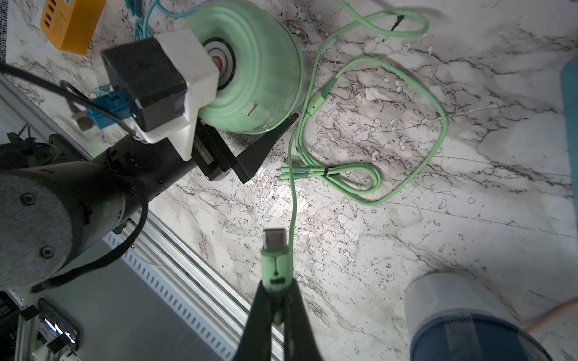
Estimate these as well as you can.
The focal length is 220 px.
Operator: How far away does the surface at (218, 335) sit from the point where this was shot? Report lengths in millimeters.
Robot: 363
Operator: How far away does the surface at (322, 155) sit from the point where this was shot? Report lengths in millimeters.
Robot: 243
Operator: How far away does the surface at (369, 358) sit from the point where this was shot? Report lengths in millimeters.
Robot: 290
